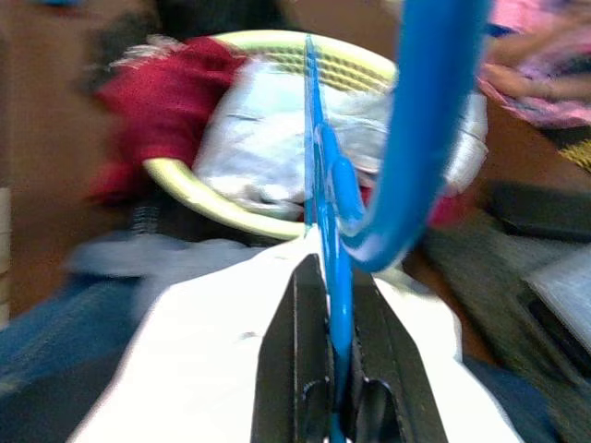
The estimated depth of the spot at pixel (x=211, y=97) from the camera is 14.9in.
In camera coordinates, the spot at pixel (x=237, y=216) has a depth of 10.9in.
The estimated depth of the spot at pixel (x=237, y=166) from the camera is 12.3in.
